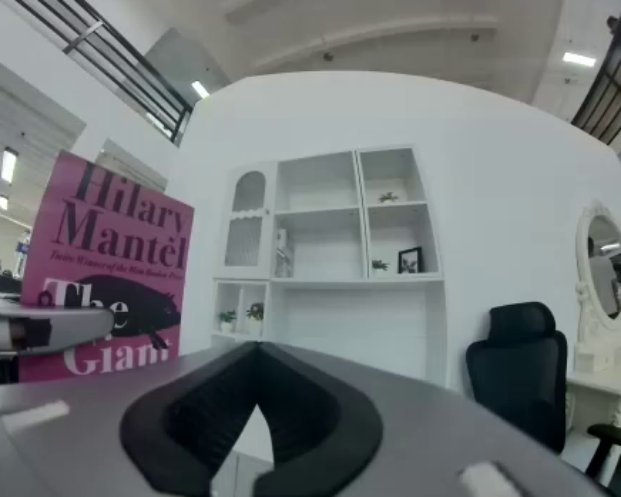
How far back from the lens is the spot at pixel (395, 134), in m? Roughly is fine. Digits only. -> 1.3
